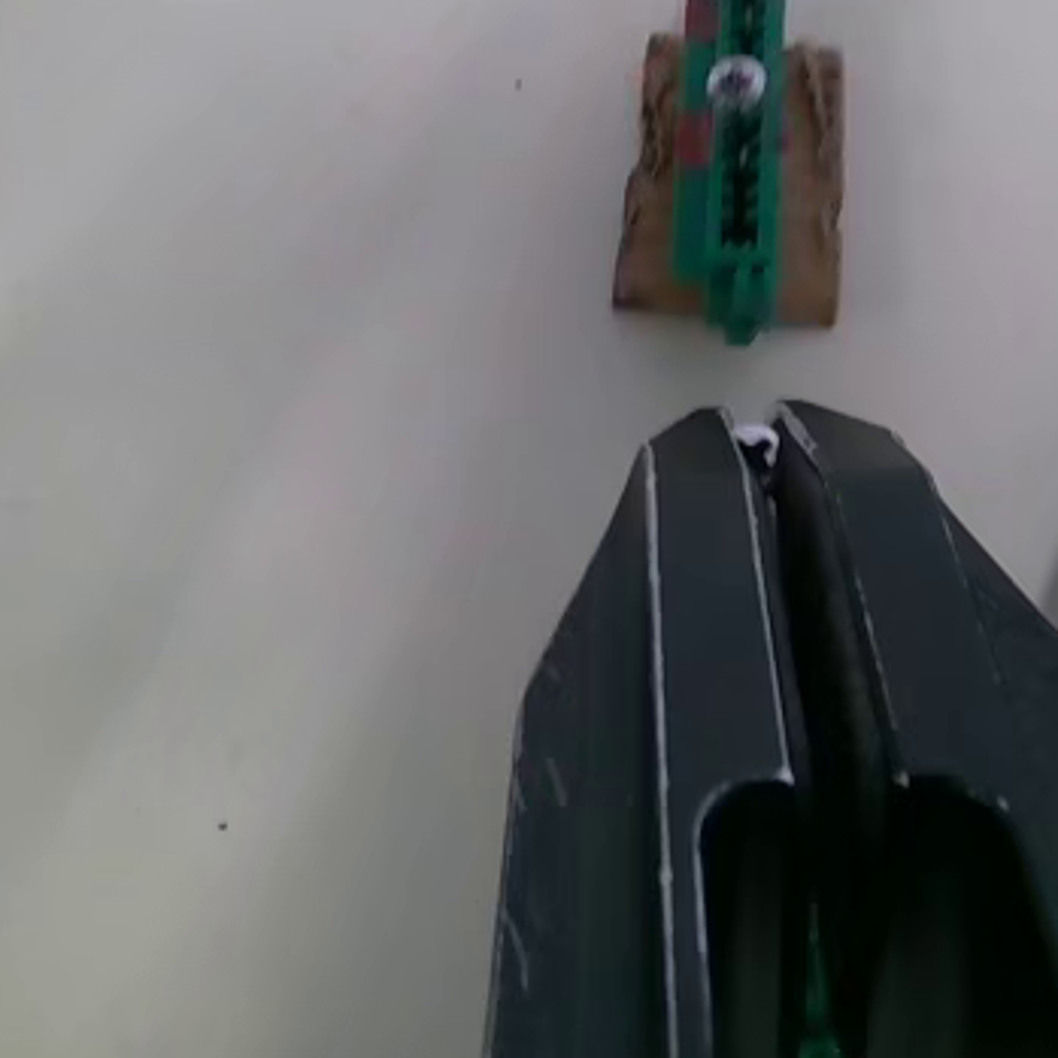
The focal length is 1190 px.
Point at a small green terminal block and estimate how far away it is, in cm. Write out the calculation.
Pixel: (729, 150)
Opposite edges: (680, 129), (783, 133)
Size in pixels = sqrt((783 - 680)^2 + (133 - 129)^2) = 103 px
True size ≈ 1.3 cm
Distance = focal length * true size / size in pixels = 1190 * 1.3 / 103 = 15.0 cm
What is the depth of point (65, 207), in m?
0.156
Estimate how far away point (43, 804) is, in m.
0.128
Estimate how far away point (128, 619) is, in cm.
13.5
